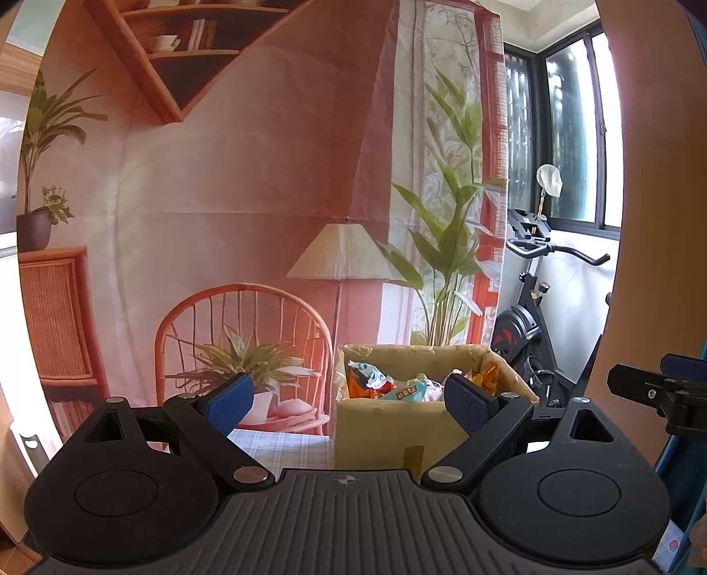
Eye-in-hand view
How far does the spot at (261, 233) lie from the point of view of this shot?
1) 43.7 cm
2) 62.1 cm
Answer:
2
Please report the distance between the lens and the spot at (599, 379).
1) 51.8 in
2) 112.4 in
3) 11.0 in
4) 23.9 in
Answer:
4
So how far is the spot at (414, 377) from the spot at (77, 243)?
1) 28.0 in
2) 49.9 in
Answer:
1
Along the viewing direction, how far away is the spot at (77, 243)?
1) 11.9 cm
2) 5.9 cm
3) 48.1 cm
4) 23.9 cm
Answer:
3
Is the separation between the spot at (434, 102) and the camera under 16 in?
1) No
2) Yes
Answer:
1
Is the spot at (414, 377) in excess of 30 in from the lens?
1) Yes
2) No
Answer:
2
